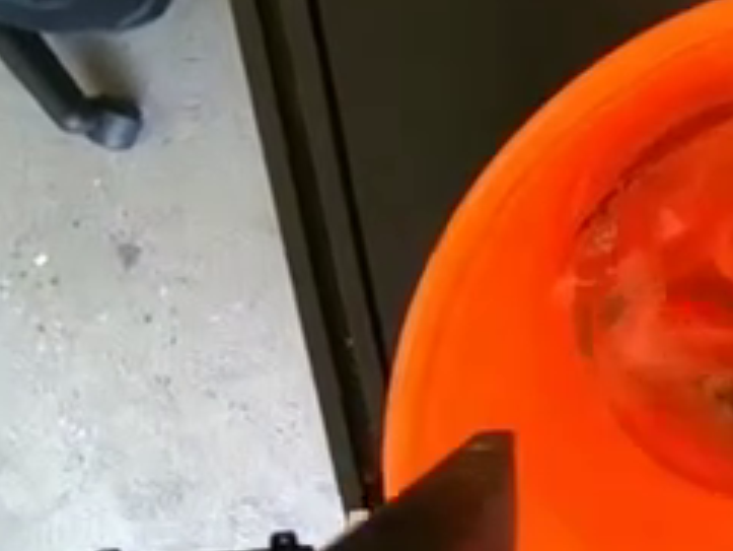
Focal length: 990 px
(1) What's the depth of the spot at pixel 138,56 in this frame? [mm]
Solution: Approximately 1174mm.
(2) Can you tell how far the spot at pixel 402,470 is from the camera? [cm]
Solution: Approximately 15.2cm.
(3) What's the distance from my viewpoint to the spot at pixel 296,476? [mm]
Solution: Approximately 1234mm.
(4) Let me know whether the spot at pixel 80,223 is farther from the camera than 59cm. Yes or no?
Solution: Yes.
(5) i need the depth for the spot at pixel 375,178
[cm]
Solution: Approximately 26.1cm.
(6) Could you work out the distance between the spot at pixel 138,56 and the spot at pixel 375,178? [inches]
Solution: Approximately 38.1in.
